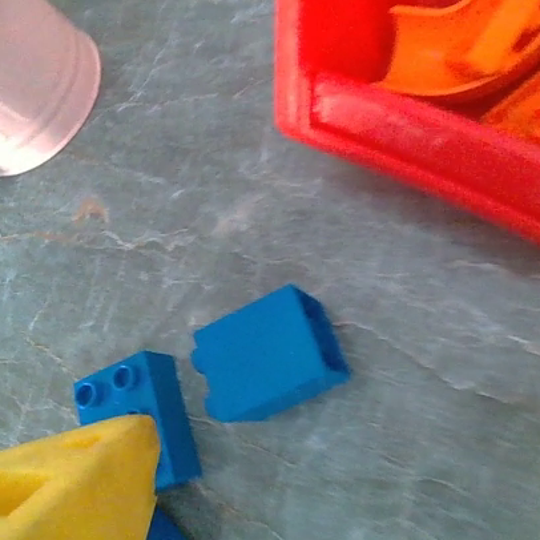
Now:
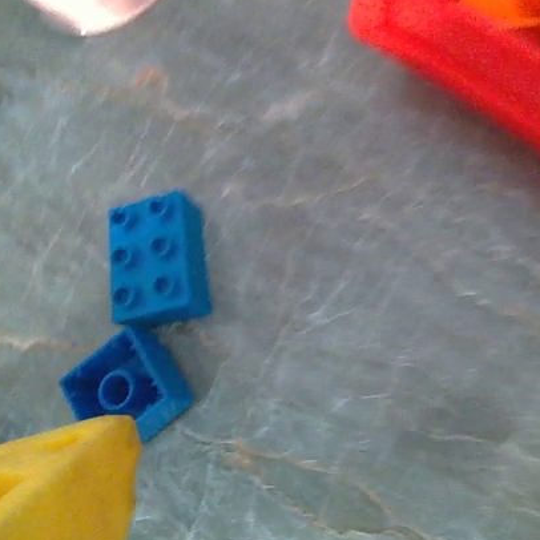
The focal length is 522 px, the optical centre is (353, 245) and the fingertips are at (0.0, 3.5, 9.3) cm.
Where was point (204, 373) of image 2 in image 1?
[210, 530]
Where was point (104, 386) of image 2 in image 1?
out of view
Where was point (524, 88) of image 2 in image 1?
[473, 170]
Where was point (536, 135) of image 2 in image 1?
[498, 214]
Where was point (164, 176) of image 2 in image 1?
[125, 315]
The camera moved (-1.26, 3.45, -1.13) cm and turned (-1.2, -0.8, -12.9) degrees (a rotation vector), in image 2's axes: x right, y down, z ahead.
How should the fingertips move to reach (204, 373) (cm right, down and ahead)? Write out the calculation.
Same point in image 1: (210, 530)
Lens distortion: small
With the camera's turn undone = (210, 530) rotated by (1.2, 0.8, 12.9) degrees = (161, 477)
Shift in y = 477 - 373 = 104 px
Pixels from centre = 477 - 245 = 232 px
Depth = (focal length × move down - pixels from centre × move ahead) / shift = (522 × 3.45 - 232 × (-1.13)) / 104 = (1800.9 - (-262.16)) / 104 = 2063.06 / 104 = 19.8 cm
Right of the camera = (x - centre x) × depth / focal length = (204 - 353) × 19.8 / 522 = -5.7 cm
Down from the camera = (y - centre y) × depth / focal length = (373 - 245) × 19.8 / 522 = 4.9 cm
From the fingertips = (right, down, depth) - fingertips = (-5.7, 4.9, 19.8) - (0.0, 3.5, 9.3) = (-5.7, 1.4, 10.5) cm
If I closed now, would that point be between the fingertips? no
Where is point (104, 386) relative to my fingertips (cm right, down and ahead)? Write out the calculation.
Same point in image 1: out of view, so can't triangulate
Depth ≈ 18.2 cm
Right of the camera = (x - centre x) × depth / focal length = (104 - 353) × 18.2 / 522 = -8.7 cm
Down from the camera = (y - centre y) × depth / focal length = (386 - 245) × 18.2 / 522 = 4.9 cm
From the fingertips = (right, down, depth) - fingertips = (-8.7, 4.9, 18.2) - (0.0, 3.5, 9.3) = (-8.7, 1.4, 8.9) cm
If I closed now, would that point be between the fingertips? no
